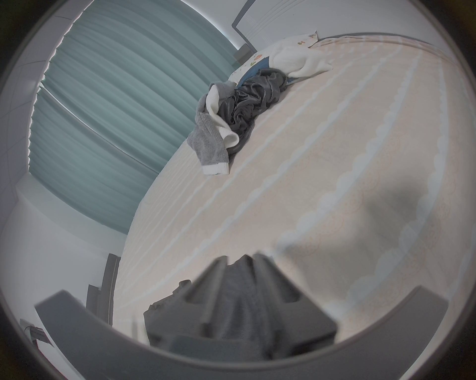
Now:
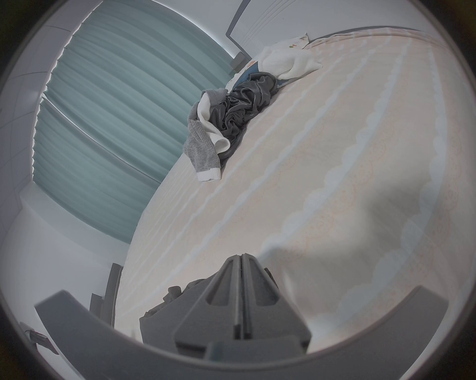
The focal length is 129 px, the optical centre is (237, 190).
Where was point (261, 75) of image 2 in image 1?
[271, 71]
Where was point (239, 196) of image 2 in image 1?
[251, 193]
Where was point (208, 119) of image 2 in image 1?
[217, 113]
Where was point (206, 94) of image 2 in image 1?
[215, 87]
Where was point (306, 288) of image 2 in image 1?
[319, 279]
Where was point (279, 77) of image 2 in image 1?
[289, 75]
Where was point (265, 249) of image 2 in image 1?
[281, 245]
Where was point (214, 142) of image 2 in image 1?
[223, 137]
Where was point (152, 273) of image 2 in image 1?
[155, 266]
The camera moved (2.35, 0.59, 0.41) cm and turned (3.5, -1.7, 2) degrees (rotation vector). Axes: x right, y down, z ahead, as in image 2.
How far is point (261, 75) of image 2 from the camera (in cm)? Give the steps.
In image 1: (271, 71)
Lens distortion: too large to triangulate
Depth ≈ 25.9 cm
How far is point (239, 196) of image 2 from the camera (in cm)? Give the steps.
In image 1: (251, 193)
Lens distortion: small
Without the rotation = (251, 193) rotated by (-3.5, 1.7, -2) degrees = (255, 200)
Parallax in x = 255 - 239 = 16 px
Pixels from centre = 255 - 237 = 18 px
Depth = (focal length · move right - pixels from centre · move ahead) / parallax = (129 · 2.35 - 18 · 0.41) / 16 = (303.15 - 7.38) / 16 = 295.77 / 16 = 18.5 cm
